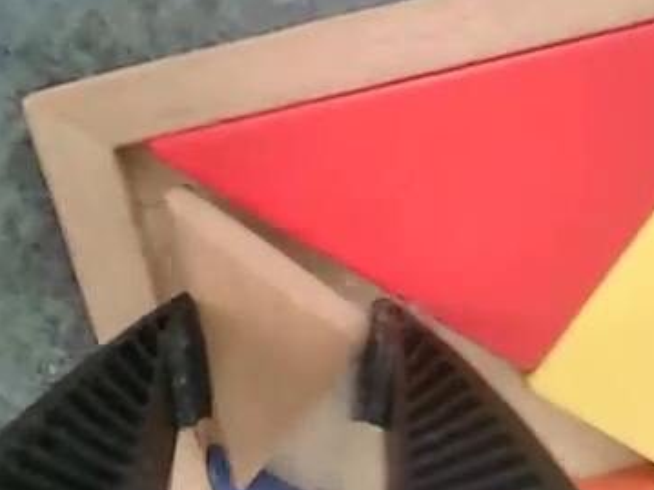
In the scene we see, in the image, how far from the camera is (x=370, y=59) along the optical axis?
0.379ft

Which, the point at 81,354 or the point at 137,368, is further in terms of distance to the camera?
the point at 81,354

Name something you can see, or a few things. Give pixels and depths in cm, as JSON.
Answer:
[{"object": "large red triangle", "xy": [507, 181], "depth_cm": 12.1}, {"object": "pale tan wooden triangle", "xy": [250, 308], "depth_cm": 12.0}]

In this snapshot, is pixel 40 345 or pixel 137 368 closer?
pixel 137 368

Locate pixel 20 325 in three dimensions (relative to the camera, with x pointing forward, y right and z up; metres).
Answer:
(0.133, -0.050, -0.013)

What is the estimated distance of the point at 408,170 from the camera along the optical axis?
0.119m

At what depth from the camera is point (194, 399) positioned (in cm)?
11.5

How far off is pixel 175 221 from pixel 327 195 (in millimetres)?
24

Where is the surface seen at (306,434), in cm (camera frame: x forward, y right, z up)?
(13.9, -0.3, -3.2)

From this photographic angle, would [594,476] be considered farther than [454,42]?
Yes

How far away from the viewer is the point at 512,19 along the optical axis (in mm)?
115

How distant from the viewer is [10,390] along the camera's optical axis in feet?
0.447

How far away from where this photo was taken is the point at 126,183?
0.398 feet

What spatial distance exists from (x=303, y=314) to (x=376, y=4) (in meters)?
0.047

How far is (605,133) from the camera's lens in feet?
0.392

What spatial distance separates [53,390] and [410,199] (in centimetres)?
5.5

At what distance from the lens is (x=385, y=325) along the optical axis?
4.64 inches

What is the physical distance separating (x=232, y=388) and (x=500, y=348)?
0.137 feet
